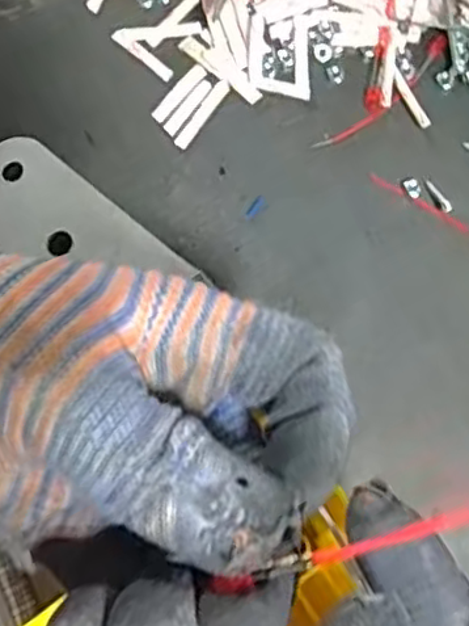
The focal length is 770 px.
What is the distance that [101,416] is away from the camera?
0.163 m

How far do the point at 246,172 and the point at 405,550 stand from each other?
6.65 inches

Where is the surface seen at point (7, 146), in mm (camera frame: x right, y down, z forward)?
(-87, -64, 296)

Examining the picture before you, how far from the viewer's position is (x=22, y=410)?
0.531 ft

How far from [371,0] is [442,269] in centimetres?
11.4

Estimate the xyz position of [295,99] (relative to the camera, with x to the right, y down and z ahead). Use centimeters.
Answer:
(2.5, -8.6, 30.2)

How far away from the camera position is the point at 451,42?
0.984ft

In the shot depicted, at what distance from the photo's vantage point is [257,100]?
30.3cm

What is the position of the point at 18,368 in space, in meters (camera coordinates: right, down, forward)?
(-0.043, 0.010, 0.161)

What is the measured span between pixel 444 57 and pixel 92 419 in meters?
0.219

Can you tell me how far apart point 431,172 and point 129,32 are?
5.35 inches

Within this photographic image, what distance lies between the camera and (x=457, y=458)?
0.278 m

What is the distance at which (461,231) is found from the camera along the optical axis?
0.961ft

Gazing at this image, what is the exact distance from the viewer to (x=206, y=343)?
0.618ft

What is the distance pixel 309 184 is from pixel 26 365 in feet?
0.541

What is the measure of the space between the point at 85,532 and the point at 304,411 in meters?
0.060

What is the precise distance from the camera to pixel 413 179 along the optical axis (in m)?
0.294

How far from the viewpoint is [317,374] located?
0.632 feet
